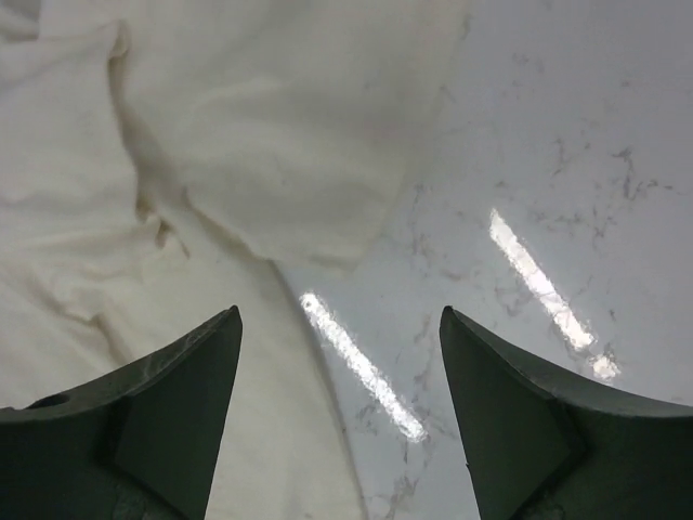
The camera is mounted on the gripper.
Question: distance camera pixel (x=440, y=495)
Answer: about 248 mm

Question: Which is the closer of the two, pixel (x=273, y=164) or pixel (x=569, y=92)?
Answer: pixel (x=569, y=92)

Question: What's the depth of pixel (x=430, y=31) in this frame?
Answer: about 199 mm

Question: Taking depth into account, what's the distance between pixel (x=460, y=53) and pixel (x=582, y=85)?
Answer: about 57 mm

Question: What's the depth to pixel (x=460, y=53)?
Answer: about 198 mm

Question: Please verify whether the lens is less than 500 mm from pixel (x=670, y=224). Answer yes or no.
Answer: yes

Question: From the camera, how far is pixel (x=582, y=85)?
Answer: about 191 mm

